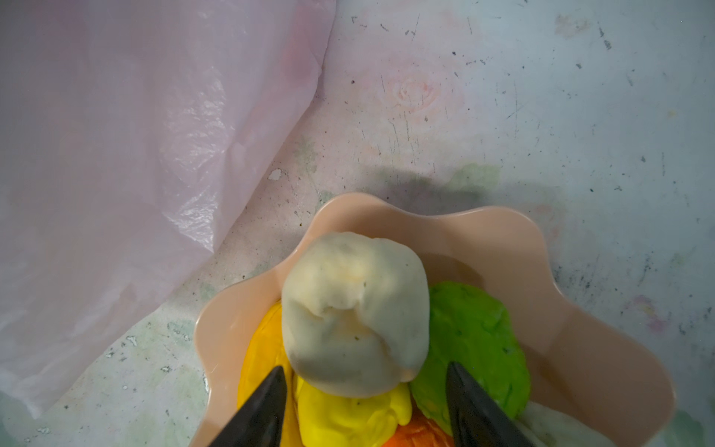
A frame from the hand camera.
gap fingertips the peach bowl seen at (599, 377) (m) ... 0.138
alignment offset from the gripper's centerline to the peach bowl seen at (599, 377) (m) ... 0.130 to the right / 0.039 down
